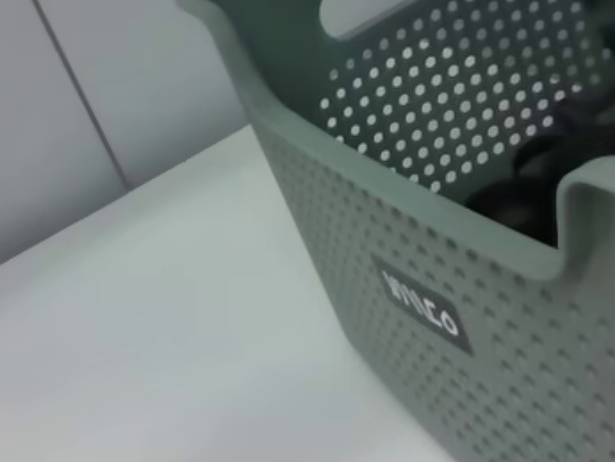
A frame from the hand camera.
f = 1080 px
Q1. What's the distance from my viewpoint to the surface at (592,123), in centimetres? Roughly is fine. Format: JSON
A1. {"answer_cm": 54}

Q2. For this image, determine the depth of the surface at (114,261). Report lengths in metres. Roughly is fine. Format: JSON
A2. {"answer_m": 0.70}

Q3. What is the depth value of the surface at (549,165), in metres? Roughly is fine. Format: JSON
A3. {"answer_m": 0.55}

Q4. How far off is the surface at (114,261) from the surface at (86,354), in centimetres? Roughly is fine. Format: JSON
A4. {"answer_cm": 10}

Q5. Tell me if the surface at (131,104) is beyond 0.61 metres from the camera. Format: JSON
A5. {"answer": true}

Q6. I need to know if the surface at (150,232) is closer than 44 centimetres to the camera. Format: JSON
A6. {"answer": false}

